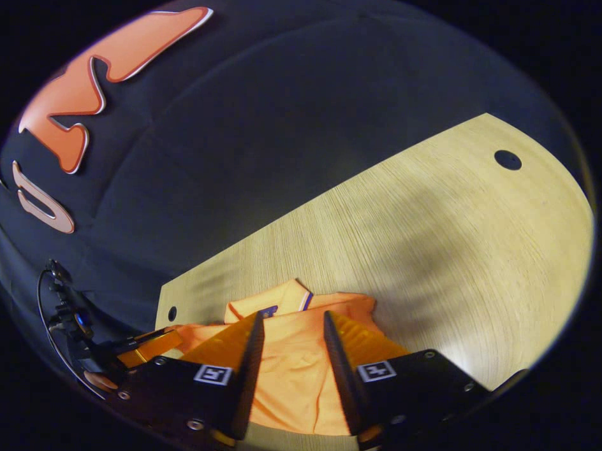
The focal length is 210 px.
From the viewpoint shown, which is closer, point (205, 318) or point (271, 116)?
point (271, 116)

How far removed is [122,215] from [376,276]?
1.486 feet

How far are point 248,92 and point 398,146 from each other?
25.7 cm

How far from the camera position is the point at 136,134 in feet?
0.592

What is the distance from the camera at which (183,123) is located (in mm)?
197

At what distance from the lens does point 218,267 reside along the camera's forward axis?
0.429 metres

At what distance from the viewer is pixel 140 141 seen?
19.3 cm

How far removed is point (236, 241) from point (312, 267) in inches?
8.40

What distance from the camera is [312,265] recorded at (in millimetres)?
298

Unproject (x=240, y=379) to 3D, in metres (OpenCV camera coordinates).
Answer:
(-0.025, 0.076, 0.062)

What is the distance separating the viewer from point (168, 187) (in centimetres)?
27.5

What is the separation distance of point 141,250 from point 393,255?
0.533 meters

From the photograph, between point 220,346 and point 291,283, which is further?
point 291,283

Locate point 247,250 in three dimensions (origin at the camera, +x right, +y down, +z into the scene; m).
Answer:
(-0.109, 0.058, 0.402)

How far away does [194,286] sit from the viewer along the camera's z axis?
43.6 cm

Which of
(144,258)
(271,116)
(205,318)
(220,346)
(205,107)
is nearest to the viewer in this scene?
(220,346)

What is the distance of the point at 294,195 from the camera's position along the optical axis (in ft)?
1.171

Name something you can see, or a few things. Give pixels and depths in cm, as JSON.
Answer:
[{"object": "table", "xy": [450, 249], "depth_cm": 19.1}]
